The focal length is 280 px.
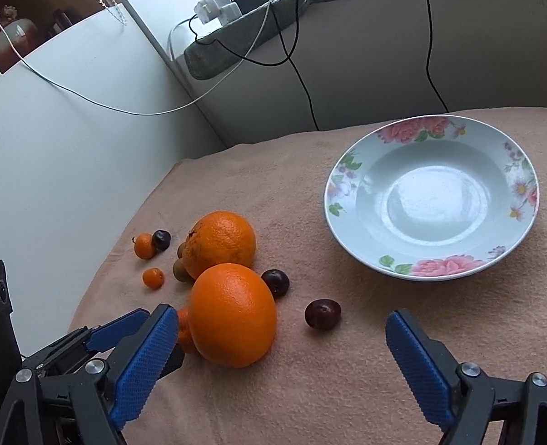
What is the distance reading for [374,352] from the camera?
0.499ft

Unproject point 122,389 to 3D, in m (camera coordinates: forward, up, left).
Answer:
(0.060, -0.046, 0.043)

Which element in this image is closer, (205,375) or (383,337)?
(383,337)

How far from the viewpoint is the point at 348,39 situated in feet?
1.174

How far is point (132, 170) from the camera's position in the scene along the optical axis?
469 millimetres

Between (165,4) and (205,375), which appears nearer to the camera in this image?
(205,375)

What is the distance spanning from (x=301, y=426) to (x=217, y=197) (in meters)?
0.300

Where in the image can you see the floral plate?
(524, 182)

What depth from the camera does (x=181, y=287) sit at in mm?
288

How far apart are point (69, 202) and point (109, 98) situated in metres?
0.203

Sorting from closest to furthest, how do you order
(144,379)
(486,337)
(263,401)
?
1. (144,379)
2. (486,337)
3. (263,401)

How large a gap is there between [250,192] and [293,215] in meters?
0.085

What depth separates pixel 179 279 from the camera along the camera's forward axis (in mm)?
284

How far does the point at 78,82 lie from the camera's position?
1.175 feet

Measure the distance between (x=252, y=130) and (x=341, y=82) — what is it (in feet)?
0.772

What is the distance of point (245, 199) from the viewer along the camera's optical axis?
33.8cm

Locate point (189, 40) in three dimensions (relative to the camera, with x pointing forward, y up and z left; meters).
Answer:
(0.521, 0.418, 0.194)

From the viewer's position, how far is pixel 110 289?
36.1 cm
